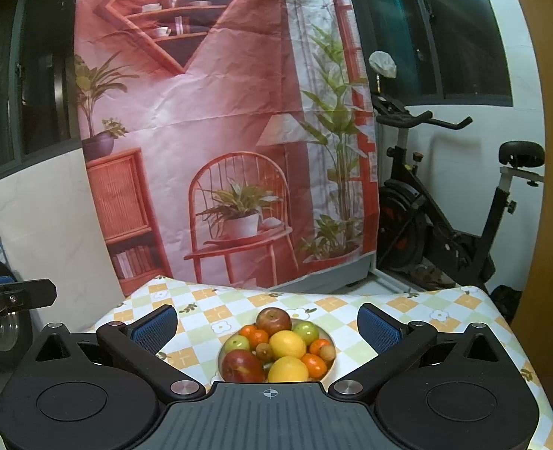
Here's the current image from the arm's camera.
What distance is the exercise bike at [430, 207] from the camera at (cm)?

~118.1 centimeters

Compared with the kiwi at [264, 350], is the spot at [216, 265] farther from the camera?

Yes

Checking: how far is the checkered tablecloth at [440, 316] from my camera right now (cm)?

~46.7 centimeters

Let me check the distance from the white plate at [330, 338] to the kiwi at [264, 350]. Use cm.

~11.8 centimeters

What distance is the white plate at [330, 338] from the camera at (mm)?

~435 millimeters

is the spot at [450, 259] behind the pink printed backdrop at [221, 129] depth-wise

Yes

